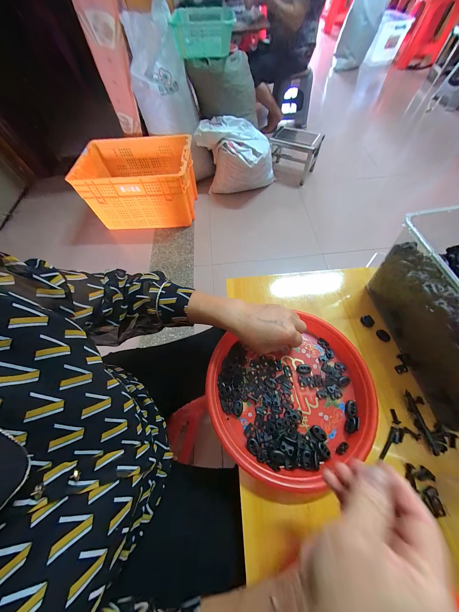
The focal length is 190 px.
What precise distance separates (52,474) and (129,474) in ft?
0.223

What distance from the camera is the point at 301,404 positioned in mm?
294

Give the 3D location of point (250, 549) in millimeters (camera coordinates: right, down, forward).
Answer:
(25, 280, 224)

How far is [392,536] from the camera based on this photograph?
0.133 metres

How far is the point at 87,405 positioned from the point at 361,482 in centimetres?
24.8

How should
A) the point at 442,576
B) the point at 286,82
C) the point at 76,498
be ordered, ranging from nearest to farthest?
the point at 442,576
the point at 76,498
the point at 286,82

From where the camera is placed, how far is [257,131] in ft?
3.823

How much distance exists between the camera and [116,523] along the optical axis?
6.82 inches

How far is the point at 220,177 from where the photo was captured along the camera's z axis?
4.059 feet

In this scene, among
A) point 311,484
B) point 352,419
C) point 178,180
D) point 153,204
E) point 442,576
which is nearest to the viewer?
point 442,576

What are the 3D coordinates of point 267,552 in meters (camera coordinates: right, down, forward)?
(0.043, 0.284, 0.223)

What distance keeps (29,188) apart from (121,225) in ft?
2.881

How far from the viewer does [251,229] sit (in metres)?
1.832

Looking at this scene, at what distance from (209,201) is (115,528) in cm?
150.7

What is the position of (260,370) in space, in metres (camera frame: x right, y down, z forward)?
(0.050, 0.105, 0.318)

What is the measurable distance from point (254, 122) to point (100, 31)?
81.4cm

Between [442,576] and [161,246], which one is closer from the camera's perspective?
[442,576]

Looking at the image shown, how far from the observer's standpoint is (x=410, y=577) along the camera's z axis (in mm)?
116

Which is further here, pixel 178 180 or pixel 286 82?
pixel 286 82

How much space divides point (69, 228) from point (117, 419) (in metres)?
1.895

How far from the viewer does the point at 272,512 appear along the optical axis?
0.245 meters

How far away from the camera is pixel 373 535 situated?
12.3 centimetres

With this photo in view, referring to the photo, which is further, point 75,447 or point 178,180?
point 178,180
